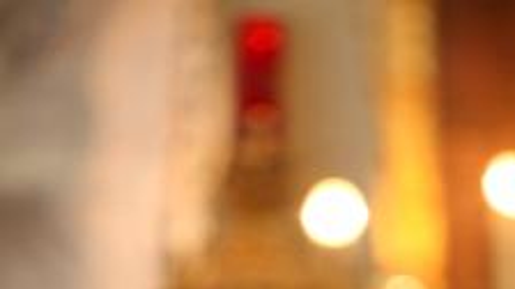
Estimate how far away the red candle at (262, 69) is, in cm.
812.4
